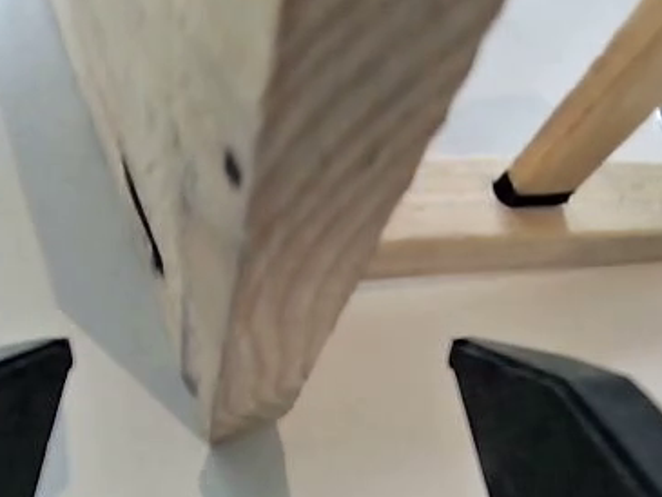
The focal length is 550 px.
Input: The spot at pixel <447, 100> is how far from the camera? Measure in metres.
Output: 0.078
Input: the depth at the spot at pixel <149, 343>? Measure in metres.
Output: 0.149
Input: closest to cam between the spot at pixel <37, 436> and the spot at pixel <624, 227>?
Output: spot at pixel <37, 436>
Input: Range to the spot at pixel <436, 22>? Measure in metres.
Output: 0.068
